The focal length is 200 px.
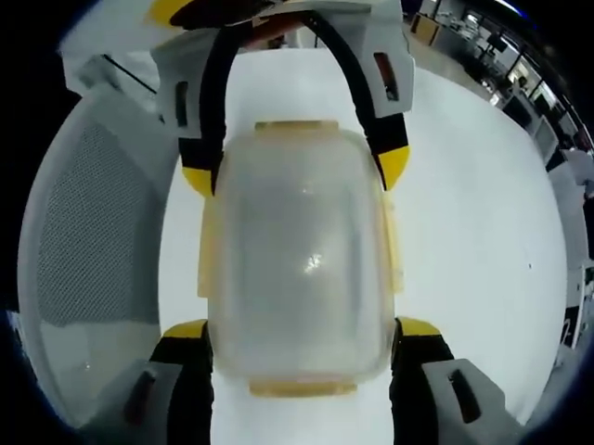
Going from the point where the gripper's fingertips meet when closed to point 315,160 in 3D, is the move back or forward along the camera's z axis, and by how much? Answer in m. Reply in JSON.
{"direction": "forward", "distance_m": 0.023}

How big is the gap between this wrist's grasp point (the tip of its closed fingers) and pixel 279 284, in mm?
31

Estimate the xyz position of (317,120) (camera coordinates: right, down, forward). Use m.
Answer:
(0.022, -0.138, 0.227)

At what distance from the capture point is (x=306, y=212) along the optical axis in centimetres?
14.5

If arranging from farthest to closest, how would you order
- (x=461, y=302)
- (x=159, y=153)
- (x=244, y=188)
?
(x=159, y=153)
(x=461, y=302)
(x=244, y=188)

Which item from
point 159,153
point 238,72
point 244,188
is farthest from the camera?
point 238,72

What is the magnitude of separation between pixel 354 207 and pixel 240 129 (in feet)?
0.590

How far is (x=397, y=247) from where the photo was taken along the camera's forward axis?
7.20 inches

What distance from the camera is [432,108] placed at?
0.826 feet

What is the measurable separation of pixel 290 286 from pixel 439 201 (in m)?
0.205

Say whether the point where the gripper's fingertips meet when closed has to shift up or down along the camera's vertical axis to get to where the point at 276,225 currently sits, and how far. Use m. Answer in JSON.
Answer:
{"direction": "up", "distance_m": 0.057}

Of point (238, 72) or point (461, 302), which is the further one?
point (238, 72)

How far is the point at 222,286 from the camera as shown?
0.122 meters

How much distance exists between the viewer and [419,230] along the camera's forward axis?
0.617ft

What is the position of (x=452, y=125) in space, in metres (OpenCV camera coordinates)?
(0.279, -0.188, 0.243)

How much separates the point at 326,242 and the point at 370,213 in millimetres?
40

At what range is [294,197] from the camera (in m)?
0.146

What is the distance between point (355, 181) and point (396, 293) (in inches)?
4.60

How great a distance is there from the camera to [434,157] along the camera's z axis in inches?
8.56

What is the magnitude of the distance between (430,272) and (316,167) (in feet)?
0.531

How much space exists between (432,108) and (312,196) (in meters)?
0.325

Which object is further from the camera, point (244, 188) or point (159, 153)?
point (159, 153)

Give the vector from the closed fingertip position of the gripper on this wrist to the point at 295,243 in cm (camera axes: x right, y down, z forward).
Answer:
(-1.5, -4.4, 1.3)

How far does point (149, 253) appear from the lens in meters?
0.184

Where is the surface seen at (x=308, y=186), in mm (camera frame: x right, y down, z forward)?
(6, -31, 148)

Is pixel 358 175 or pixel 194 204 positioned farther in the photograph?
pixel 194 204

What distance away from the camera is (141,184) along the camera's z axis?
191 mm
